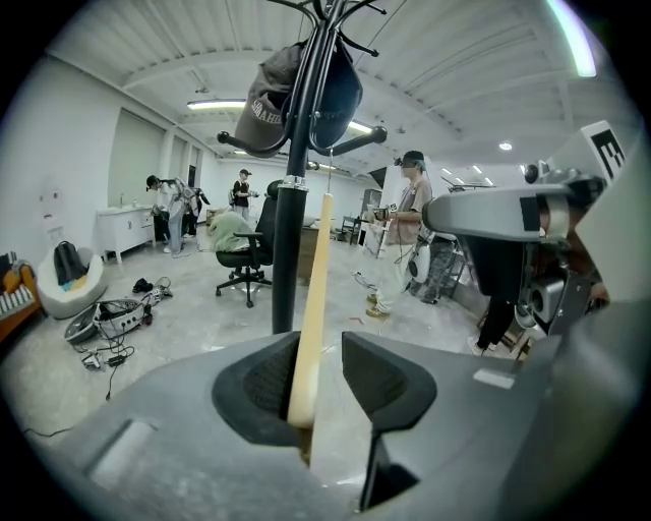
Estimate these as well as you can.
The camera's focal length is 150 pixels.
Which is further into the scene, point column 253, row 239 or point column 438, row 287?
point column 438, row 287
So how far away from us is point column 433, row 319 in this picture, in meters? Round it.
1.6
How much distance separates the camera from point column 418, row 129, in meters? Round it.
2.3
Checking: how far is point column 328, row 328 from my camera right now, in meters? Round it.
1.3
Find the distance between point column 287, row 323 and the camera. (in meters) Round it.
0.3
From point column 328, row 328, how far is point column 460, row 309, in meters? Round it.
2.2
